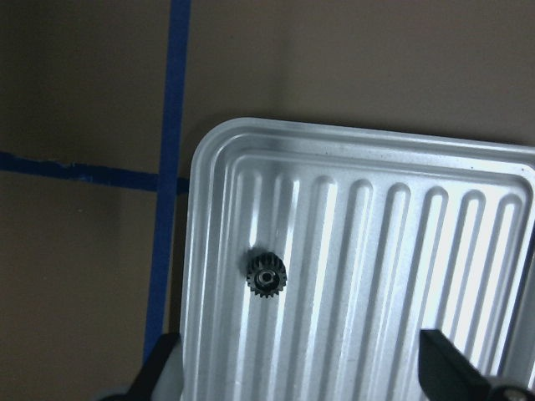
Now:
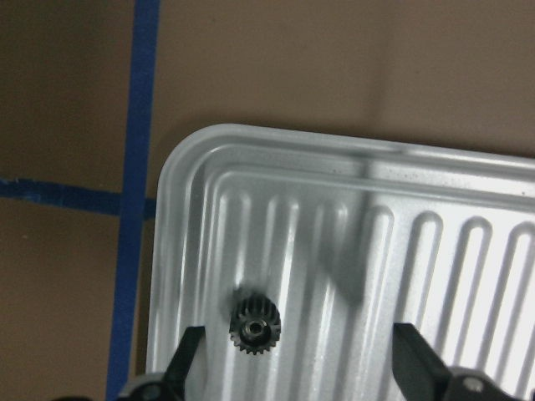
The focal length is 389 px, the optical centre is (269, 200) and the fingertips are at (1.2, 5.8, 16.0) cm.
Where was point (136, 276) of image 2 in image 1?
[170, 240]
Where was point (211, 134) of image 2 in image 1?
[231, 125]
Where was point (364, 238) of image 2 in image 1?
[350, 205]
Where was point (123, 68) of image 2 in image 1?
[159, 74]
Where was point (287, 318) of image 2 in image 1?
[291, 271]
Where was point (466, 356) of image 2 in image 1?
[430, 297]
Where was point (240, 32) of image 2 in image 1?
[252, 46]
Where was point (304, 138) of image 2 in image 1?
[304, 127]
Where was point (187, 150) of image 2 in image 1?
[212, 139]
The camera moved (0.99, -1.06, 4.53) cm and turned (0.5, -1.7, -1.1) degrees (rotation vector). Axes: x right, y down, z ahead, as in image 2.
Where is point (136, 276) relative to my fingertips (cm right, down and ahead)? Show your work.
In image 1: (170, 240)
Lens distortion: small
Without the rotation = (170, 240) rotated by (-0.5, 1.7, 1.1) degrees = (181, 241)
Disparity in x = 181 - 136 = 45 px
Pixels from centre = 181 - 269 = -88 px
Depth = (focal length * move right - pixels from centre * move ahead) / disparity = (389 * 0.99 - (-88) * 4.53) / 45 = (385.11 - (-398.64)) / 45 = 783.75 / 45 = 17.4 cm
Right of the camera = (x - centre x) * depth / focal length = (136 - 269) * 17.4 / 389 = -5.9 cm
Down from the camera = (y - centre y) * depth / focal length = (276 - 200) * 17.4 / 389 = 3.4 cm
Offset = (right, down, depth) - fingertips = (-5.9, 3.4, 17.4) - (1.2, 5.8, 16.0) = (-7.1, -2.4, 1.4) cm
Between the fingers? no
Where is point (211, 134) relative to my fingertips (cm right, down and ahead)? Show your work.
In image 1: (231, 125)
Lens distortion: small
Without the rotation = (231, 125) rotated by (-0.5, 1.7, 1.1) degrees = (244, 128)
Disparity in x = 244 - 211 = 33 px
Pixels from centre = 244 - 269 = -25 px
Depth = (focal length * move right - pixels from centre * move ahead) / disparity = (389 * 0.99 - (-25) * 4.53) / 33 = (385.11 - (-113.25)) / 33 = 498.36 / 33 = 15.1 cm
Right of the camera = (x - centre x) * depth / focal length = (211 - 269) * 15.1 / 389 = -2.3 cm
Down from the camera = (y - centre y) * depth / focal length = (134 - 200) * 15.1 / 389 = -2.6 cm
Offset = (right, down, depth) - fingertips = (-2.3, -2.6, 15.1) - (1.2, 5.8, 16.0) = (-3.5, -8.4, -0.9) cm
Between the fingers? no
